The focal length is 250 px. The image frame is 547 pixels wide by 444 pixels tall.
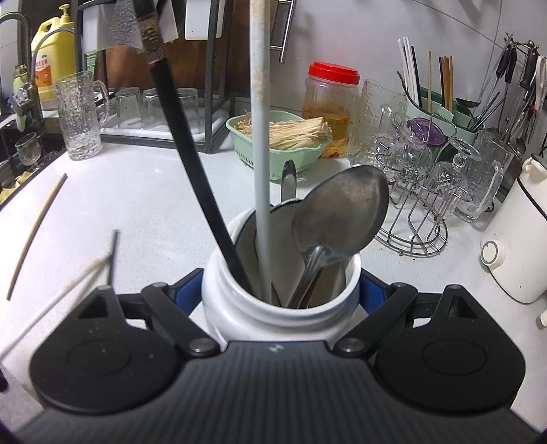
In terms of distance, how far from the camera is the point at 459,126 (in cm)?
35.1

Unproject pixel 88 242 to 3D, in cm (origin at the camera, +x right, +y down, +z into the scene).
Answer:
(-22.3, 3.9, 23.7)

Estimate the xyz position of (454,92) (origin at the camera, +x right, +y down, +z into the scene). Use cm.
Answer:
(38.3, -25.4, 40.5)

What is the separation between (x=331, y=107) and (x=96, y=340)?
43.6 cm

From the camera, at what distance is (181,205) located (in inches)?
12.21

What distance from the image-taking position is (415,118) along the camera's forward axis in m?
0.31

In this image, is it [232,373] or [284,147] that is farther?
[284,147]

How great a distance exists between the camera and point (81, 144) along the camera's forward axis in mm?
349

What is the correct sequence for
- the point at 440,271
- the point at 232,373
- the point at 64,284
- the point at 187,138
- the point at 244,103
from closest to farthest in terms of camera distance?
the point at 232,373, the point at 187,138, the point at 64,284, the point at 440,271, the point at 244,103

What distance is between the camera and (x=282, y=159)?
0.33 metres

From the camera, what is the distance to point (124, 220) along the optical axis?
0.27m

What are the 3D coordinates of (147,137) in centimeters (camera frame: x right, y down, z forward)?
(-23.7, -13.2, 40.8)

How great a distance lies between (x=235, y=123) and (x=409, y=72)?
0.30 meters

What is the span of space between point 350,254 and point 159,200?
28.3cm

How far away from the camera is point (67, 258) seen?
21.3cm

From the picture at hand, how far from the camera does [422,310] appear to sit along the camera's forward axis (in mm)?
78

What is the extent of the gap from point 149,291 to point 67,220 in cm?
29.7

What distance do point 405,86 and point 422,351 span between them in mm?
463

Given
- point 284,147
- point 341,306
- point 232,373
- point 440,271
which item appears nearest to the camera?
point 232,373

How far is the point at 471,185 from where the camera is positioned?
0.30 metres

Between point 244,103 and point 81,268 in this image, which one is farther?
point 244,103

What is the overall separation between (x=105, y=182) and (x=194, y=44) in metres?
0.29

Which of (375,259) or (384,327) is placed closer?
(384,327)
